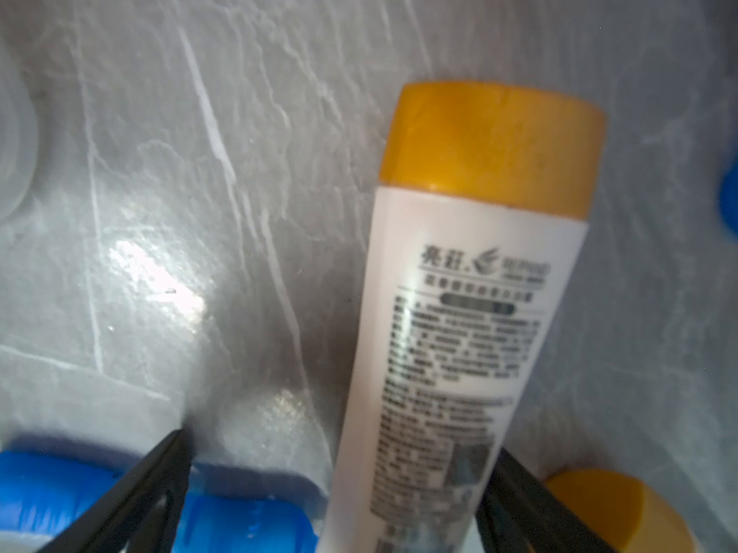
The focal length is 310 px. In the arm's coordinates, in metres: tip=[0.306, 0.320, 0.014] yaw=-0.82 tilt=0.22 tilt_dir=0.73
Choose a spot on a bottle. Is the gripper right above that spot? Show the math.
Bottle: at (448, 261)
Going straight down, the gripper lands at: (328, 442)
Error right in the picture ≈ 0.022 m
Error up in the picture ≈ 0.060 m
Picture right, in the arm's axes = (cos(yaw), sin(yaw)) = (cos(-0.82), sin(-0.82)) = (0.682, -0.731)
Picture up, in the arm's axes = (-sin(yaw), cos(yaw)) = (0.731, 0.682)
Move = error right * picture right + error up * picture up = 0.022 * (0.682, -0.731) + 0.060 * (0.731, 0.682) = (0.059, 0.025) m
New position = tip + move = (0.306, 0.320) + (0.059, 0.025) = (0.365, 0.345) m
Distance to move = sqrt(0.059^2 + 0.025^2) = 0.064 m
Lined up (within 0.02 m)? 0.064 >= 0.02, so no
